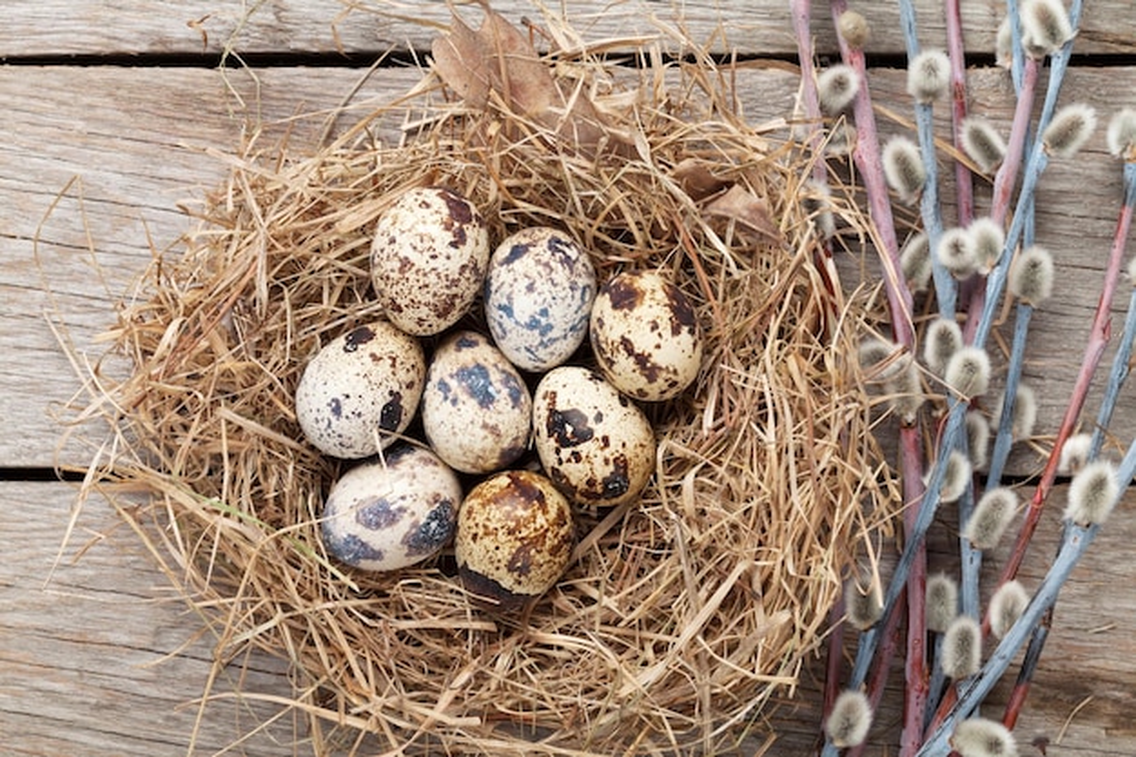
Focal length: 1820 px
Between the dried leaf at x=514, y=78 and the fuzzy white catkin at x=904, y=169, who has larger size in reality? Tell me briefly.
The dried leaf.

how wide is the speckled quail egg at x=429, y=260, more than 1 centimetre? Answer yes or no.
yes

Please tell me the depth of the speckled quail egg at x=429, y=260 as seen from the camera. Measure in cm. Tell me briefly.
Looks like 40.4 centimetres.

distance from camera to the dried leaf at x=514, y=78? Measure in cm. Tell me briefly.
It's roughly 41.6 centimetres from the lens.

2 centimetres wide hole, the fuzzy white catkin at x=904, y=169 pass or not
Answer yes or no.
yes

